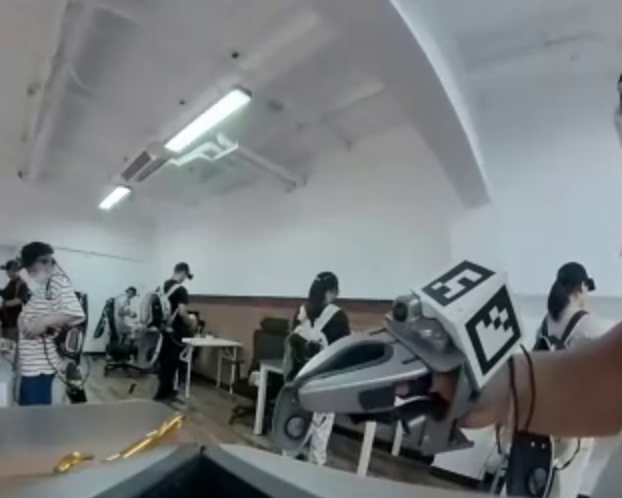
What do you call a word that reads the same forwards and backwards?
A palindrome
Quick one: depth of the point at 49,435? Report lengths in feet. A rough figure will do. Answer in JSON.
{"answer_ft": 1}
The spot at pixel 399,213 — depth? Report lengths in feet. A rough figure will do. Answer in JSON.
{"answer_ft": 10}
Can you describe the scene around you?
You're in a white-walled room with long ceiling lights, where several people wearing caps or headgear and backpacks are standing around near white tables. In the foreground, an arm reaches in from the right with a grey handheld device carrying black-and-white square markers. A grey surface with something shiny and gold-coloured on it is at the bottom left.
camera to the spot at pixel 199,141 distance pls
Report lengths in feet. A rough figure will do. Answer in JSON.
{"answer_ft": 10}
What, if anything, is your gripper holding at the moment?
I can't see anything clearly held in my gripper.
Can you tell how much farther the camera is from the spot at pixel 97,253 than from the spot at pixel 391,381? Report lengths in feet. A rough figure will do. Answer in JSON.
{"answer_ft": 14}
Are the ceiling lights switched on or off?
Switched on
